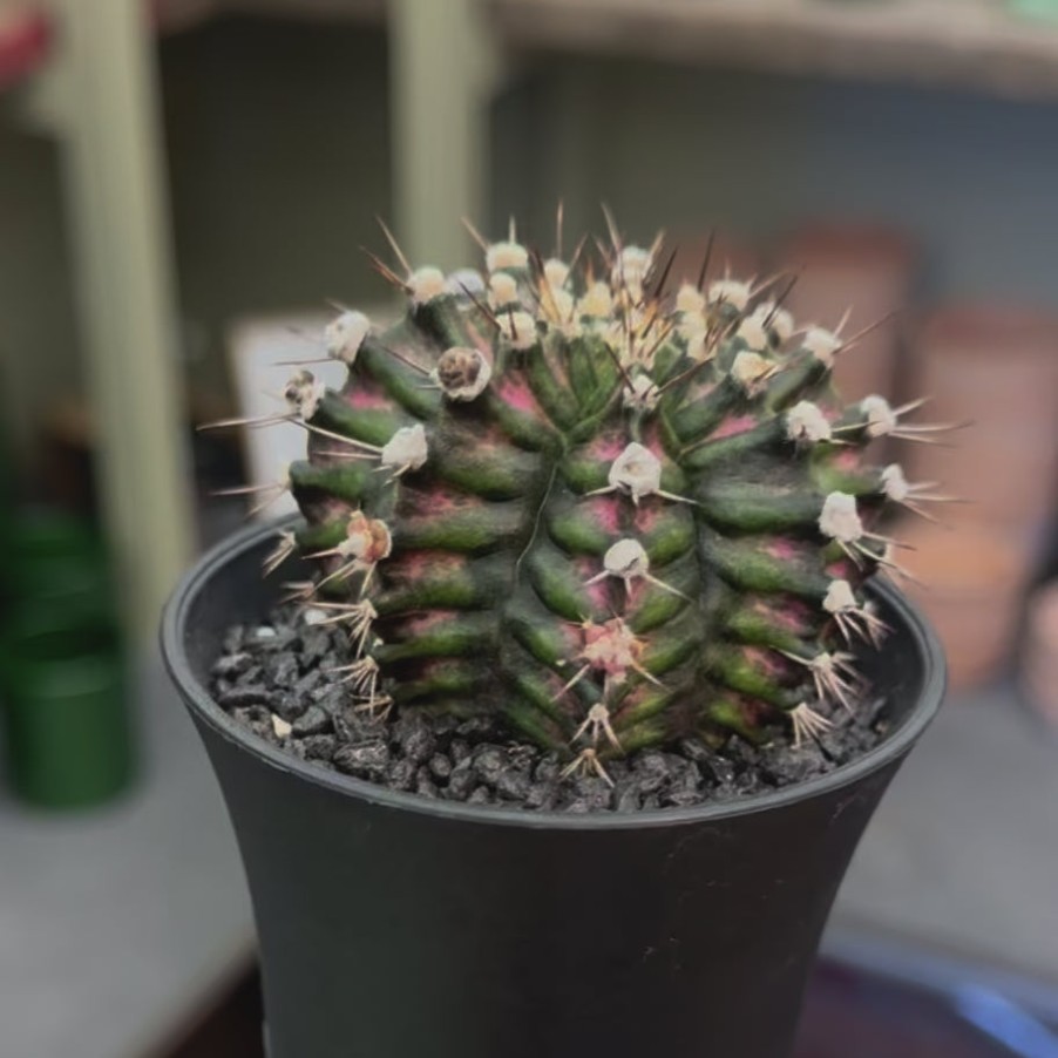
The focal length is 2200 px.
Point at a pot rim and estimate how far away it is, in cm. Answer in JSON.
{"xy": [523, 816], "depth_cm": 21.1}
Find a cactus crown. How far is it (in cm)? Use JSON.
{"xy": [595, 504], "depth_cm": 22.6}
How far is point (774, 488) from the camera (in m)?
0.230
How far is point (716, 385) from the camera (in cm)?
23.5
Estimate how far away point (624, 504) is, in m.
0.225
